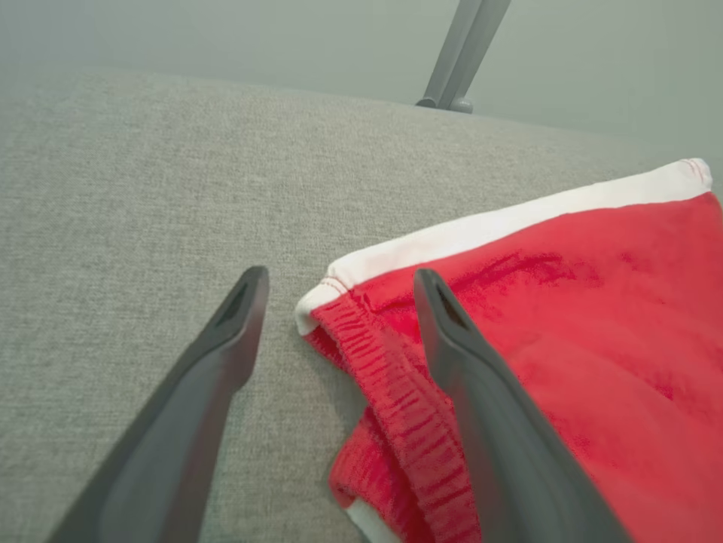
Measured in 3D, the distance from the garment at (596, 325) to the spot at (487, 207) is 7.9cm.
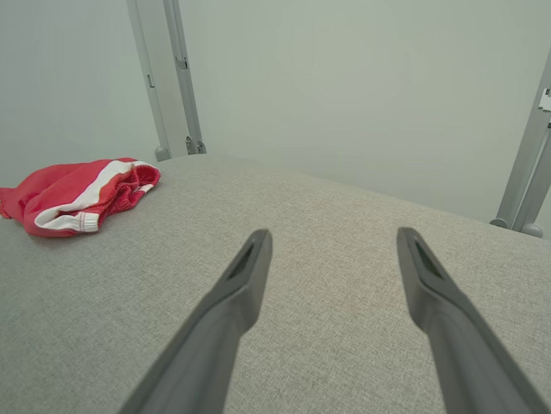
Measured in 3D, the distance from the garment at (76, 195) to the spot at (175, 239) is 16.5cm.
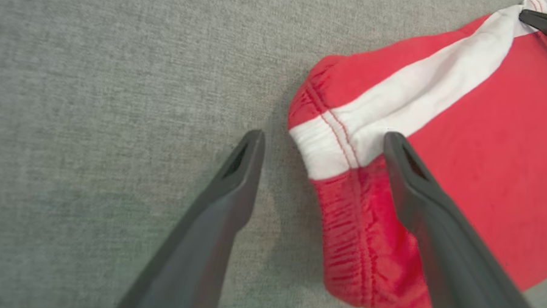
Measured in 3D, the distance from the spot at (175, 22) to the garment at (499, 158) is 18.1cm.
